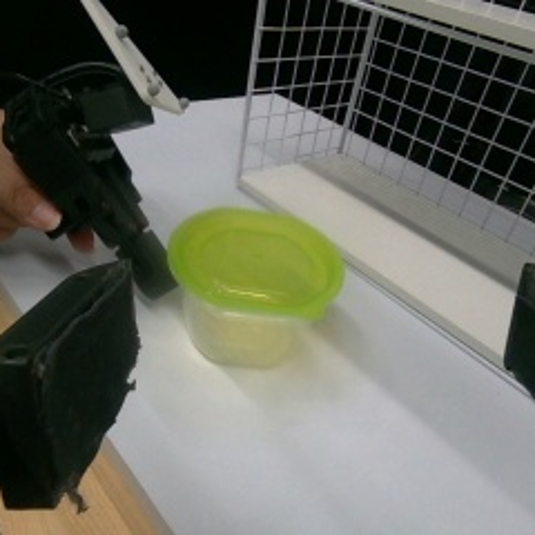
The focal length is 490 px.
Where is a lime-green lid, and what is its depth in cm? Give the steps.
Position in the image: (253, 259)
Edges: (167, 249), (342, 274)
Span in the image = √((342 − 167)² + (274 − 249)²) = 177 px
Real span ≈ 10.6 cm
Depth = focal length × real span ÷ span in the image = 490 × 10.6 ÷ 177 = 29.3 cm
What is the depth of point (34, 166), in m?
0.26
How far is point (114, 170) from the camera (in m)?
0.30
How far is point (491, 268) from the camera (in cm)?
41.4
